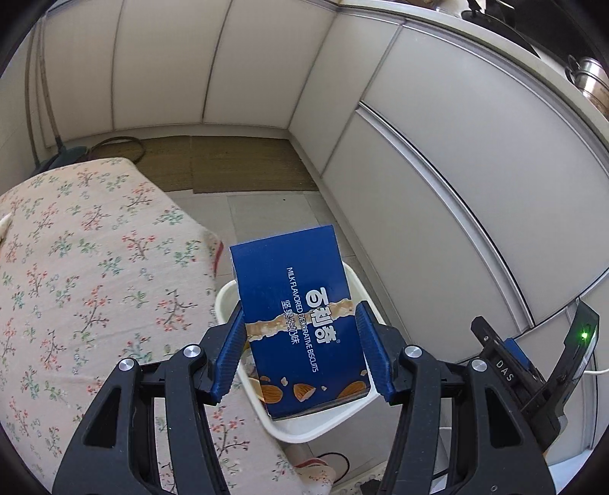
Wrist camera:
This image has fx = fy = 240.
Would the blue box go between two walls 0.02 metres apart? No.
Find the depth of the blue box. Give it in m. 0.104 metres.
